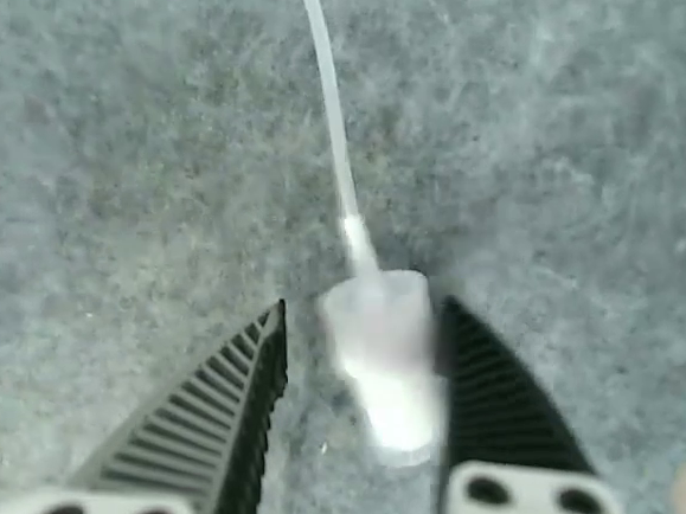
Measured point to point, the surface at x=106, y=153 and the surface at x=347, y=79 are two inches apart.
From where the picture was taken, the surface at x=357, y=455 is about five inches away.
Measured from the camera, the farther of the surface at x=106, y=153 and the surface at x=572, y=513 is the surface at x=106, y=153.
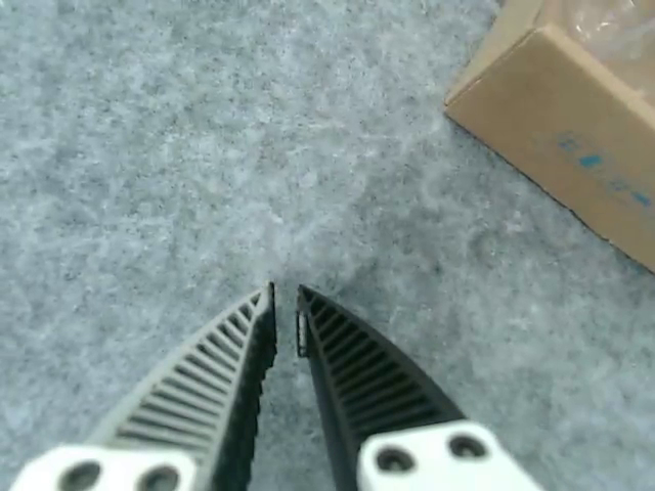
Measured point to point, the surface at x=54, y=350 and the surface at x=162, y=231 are two inches apart.
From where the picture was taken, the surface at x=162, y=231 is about six inches away.
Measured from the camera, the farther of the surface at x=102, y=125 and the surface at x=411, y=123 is the surface at x=411, y=123.
